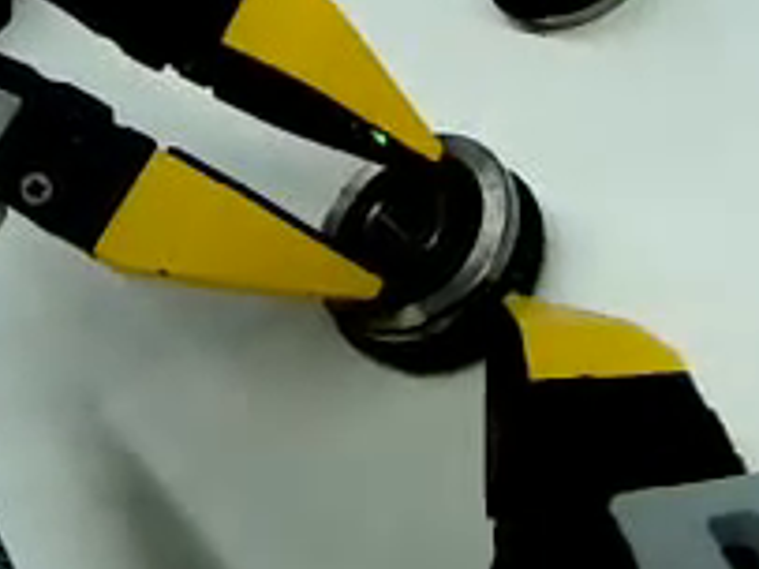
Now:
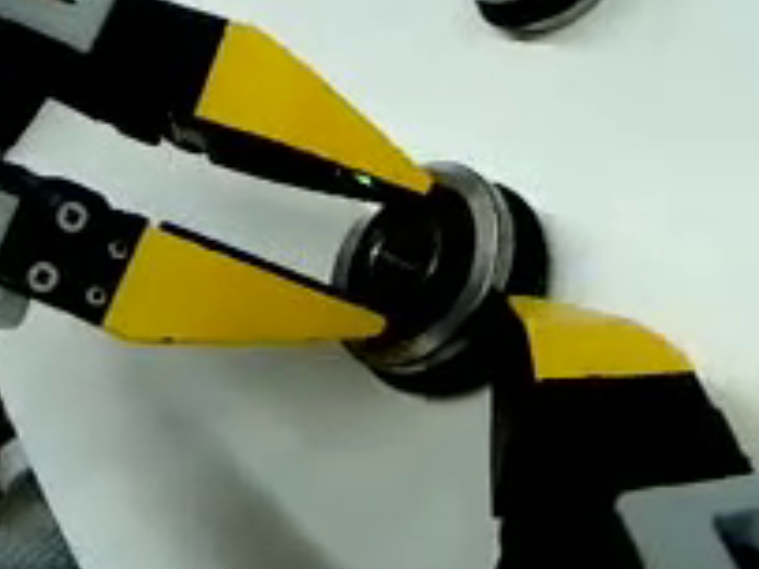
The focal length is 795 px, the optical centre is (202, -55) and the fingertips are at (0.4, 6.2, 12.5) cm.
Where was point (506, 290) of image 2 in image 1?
[502, 278]
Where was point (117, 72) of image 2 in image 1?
out of view
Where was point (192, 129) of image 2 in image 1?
[207, 57]
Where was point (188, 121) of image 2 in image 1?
[209, 48]
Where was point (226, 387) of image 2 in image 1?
[178, 341]
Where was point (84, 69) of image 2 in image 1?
out of view
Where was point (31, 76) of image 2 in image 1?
out of view
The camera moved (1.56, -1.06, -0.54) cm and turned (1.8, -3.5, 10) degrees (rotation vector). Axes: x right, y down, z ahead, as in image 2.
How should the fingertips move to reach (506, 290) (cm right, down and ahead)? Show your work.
Same point in image 1: (502, 278)
Lens distortion: noticeable, but triangulation still works here
With the camera's turn undone = (502, 278) rotated by (-1.8, 3.5, -10) degrees = (621, 253)
Shift in x = 621 - 506 = 115 px
Pixels from centre = 621 - 202 = 419 px
Depth = (focal length * move right - pixels from centre * move ahead) / shift = (795 * 1.56 - 419 * (-0.54)) / 115 = (1240.2 - (-226.26)) / 115 = 1466.46 / 115 = 12.8 cm
Right of the camera ~ 5.6 cm
Down from the camera ~ 6.3 cm
From the fingertips = (right, down, depth) - fingertips = (5.6, 6.3, 12.8) - (0.4, 6.2, 12.5) = (5.2, 0.1, 0.3) cm
Between the fingers? no
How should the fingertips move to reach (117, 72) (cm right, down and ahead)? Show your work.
Same point in image 1: out of view, so can't triangulate
Depth ~ 14.5 cm
Right of the camera = (x - centre x) * depth / focal length = (117 - 202) * 14.5 / 795 = -1.6 cm
Down from the camera = (y - centre y) * depth / focal length = (72 - (-55)) * 14.5 / 795 = 2.3 cm
From the fingertips = (right, down, depth) - fingertips = (-1.6, 2.3, 14.5) - (0.4, 6.2, 12.5) = (-2.0, -3.9, 2.0) cm
Between the fingers? no
